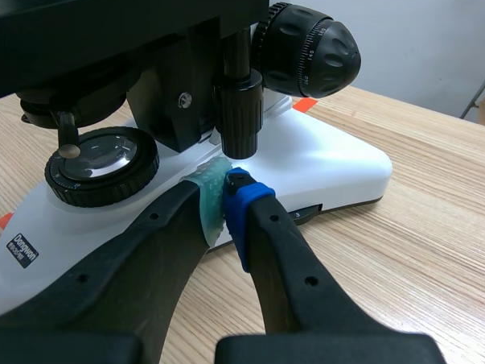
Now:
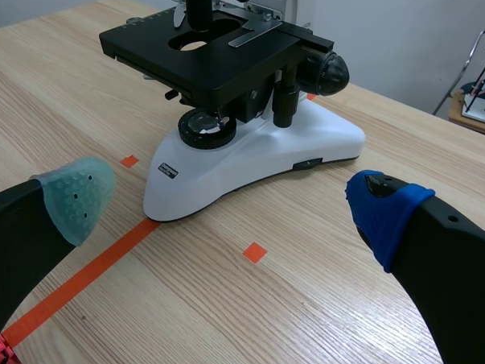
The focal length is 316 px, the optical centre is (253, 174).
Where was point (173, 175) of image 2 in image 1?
[28, 261]
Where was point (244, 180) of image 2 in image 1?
hidden
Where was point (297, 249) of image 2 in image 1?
out of view
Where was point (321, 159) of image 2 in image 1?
[320, 207]
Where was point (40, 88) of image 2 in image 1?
out of view
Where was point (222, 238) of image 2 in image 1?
out of view
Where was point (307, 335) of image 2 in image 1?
out of view
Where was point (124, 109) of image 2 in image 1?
[36, 137]
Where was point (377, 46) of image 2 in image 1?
[385, 55]
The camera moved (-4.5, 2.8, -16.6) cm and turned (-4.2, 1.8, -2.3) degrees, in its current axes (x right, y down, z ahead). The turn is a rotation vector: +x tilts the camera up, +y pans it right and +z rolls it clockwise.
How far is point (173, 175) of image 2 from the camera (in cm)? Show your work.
Match in image 1: (28, 261)
Lens distortion: small
Corrected for the turn = (28, 261) rotated by (4.2, -1.8, 2.3) degrees = (14, 229)
Shift in x = 14 − 173 = -159 px
Pixels from centre = 14 − 253 = -239 px
Depth = (focal length × move right − pixels from centre × move ahead) / shift = (316 × (-4.5) − (-239) × (-16.6)) / (-159) = (-1422 − 3967.4) / (-159) = -5389.4 / (-159) = 33.9 cm
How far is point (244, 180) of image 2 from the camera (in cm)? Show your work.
Match in image 1: hidden, so can't triangulate
Depth by eye ≈ 37.8 cm
